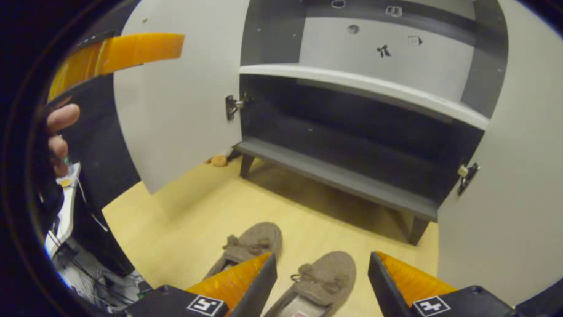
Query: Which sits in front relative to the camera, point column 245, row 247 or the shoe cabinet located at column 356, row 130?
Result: The nearer one is point column 245, row 247.
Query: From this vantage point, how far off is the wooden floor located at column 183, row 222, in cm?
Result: The camera is 38.4 centimetres from the wooden floor located at column 183, row 222.
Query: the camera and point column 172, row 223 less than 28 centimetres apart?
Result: No
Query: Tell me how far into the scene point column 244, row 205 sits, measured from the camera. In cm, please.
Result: 43.6 centimetres or so.
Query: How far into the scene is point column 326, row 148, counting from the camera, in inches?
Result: Roughly 17.3 inches.
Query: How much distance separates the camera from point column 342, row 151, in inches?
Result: The depth is 16.9 inches.
